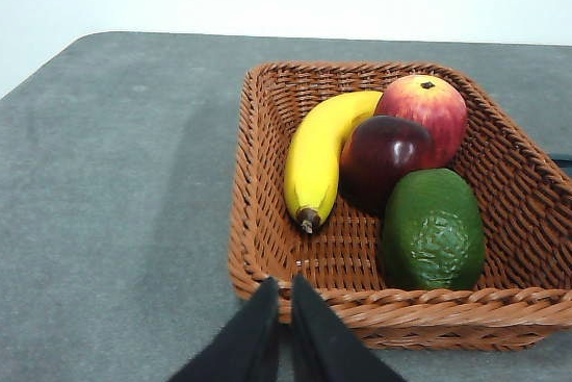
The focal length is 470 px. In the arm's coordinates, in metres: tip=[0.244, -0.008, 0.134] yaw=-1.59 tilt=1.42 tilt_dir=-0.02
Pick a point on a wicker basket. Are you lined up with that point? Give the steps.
Wicker basket: pixel (258, 187)
Going straight down, the gripper lands: below the picture
Offset right in the picture ~ -0.016 m
Offset up in the picture ~ 0.141 m
Picture right, in the arm's axes = (cos(yaw), sin(yaw)) = (cos(-1.59), sin(-1.59)) = (-0.019, -1.000)
Picture up, in the arm's axes = (-sin(yaw), cos(yaw)) = (1.000, -0.019)
Move = offset right * picture right + offset up * picture up = -0.016 * (-0.019, -1.000) + 0.141 * (1.000, -0.019) = (0.141, 0.013) m
Goal = tip + move = (0.244, -0.008) + (0.141, 0.013) = (0.385, 0.005) m
Distance to move = sqrt(0.141**2 + 0.013**2) = 0.142 m
Lined up (within 0.02 m)? 0.142 >= 0.02, so no
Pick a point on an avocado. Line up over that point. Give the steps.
Avocado: pixel (433, 230)
Going straight down, the gripper lands: below the picture
Offset right in the picture ~ 0.077 m
Offset up in the picture ~ 0.106 m
Picture right, in the arm's axes = (cos(yaw), sin(yaw)) = (cos(-1.59), sin(-1.59)) = (-0.019, -1.000)
Picture up, in the arm's axes = (-sin(yaw), cos(yaw)) = (1.000, -0.019)
Move = offset right * picture right + offset up * picture up = 0.077 * (-0.019, -1.000) + 0.106 * (1.000, -0.019) = (0.105, -0.079) m
Goal = tip + move = (0.244, -0.008) + (0.105, -0.079) = (0.349, -0.087) m
Distance to move = sqrt(0.105**2 + (-0.079)**2) = 0.131 m
Lined up to begin with (within 0.02 m)? 0.131 >= 0.02, so no
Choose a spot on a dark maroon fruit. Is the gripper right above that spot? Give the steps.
Dark maroon fruit: pixel (384, 156)
Going straight down, the gripper lands: below the picture
Offset right in the picture ~ 0.065 m
Offset up in the picture ~ 0.182 m
Picture right, in the arm's axes = (cos(yaw), sin(yaw)) = (cos(-1.59), sin(-1.59)) = (-0.019, -1.000)
Picture up, in the arm's axes = (-sin(yaw), cos(yaw)) = (1.000, -0.019)
Move = offset right * picture right + offset up * picture up = 0.065 * (-0.019, -1.000) + 0.182 * (1.000, -0.019) = (0.181, -0.068) m
Goal = tip + move = (0.244, -0.008) + (0.181, -0.068) = (0.425, -0.076) m
Distance to move = sqrt(0.181**2 + (-0.068)**2) = 0.193 m
Lined up (within 0.02 m)? 0.193 >= 0.02, so no
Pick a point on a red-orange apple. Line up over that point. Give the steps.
Red-orange apple: pixel (425, 110)
Going straight down, the gripper lands: below the picture
Offset right in the picture ~ 0.101 m
Offset up in the picture ~ 0.226 m
Picture right, in the arm's axes = (cos(yaw), sin(yaw)) = (cos(-1.59), sin(-1.59)) = (-0.019, -1.000)
Picture up, in the arm's axes = (-sin(yaw), cos(yaw)) = (1.000, -0.019)
Move = offset right * picture right + offset up * picture up = 0.101 * (-0.019, -1.000) + 0.226 * (1.000, -0.019) = (0.224, -0.105) m
Goal = tip + move = (0.244, -0.008) + (0.224, -0.105) = (0.468, -0.113) m
Distance to move = sqrt(0.224**2 + (-0.105)**2) = 0.247 m
Lined up to begin with (within 0.02 m)? 0.247 >= 0.02, so no
